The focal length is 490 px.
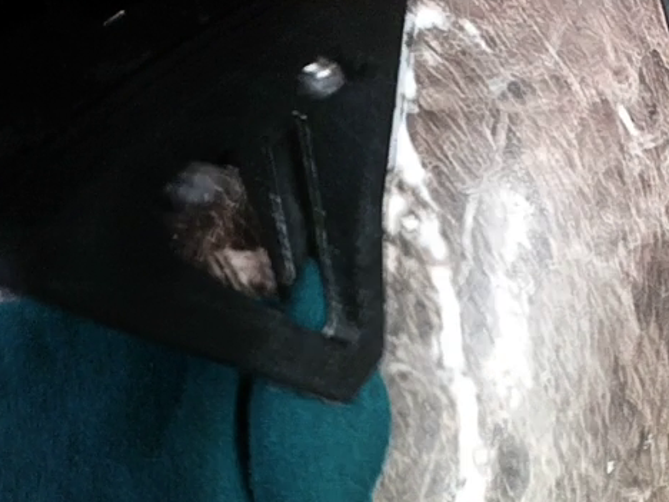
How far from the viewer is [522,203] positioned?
0.406ft

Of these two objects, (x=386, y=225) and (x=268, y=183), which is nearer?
(x=268, y=183)

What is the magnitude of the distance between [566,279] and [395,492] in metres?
0.069

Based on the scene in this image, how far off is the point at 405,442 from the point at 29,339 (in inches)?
3.77

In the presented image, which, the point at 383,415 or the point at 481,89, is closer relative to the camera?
the point at 383,415

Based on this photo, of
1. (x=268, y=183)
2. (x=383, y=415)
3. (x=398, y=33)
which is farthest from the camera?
(x=383, y=415)

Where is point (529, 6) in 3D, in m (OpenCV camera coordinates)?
(0.066, -0.083, 0.143)

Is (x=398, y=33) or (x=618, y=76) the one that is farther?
(x=618, y=76)

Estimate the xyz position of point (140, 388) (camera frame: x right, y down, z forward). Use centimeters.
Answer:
(-4.5, 3.1, 10.4)

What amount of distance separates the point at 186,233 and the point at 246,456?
2.26 inches

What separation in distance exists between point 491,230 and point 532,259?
13 millimetres

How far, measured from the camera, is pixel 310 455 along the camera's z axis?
0.083 metres

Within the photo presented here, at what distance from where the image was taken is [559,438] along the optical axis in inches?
4.23

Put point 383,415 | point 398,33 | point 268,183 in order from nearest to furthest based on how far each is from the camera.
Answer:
point 398,33
point 268,183
point 383,415

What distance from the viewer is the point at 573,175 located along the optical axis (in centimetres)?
12.6

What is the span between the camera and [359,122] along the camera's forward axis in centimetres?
6.9

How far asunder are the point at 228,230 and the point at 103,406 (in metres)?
0.053

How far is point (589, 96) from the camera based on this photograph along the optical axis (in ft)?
0.439

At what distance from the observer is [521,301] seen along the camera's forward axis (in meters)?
0.117

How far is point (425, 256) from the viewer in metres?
0.120

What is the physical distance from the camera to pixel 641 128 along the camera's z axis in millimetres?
131

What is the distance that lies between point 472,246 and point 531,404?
0.042m

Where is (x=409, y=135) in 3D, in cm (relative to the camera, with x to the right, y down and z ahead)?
(2.0, -3.1, 12.9)
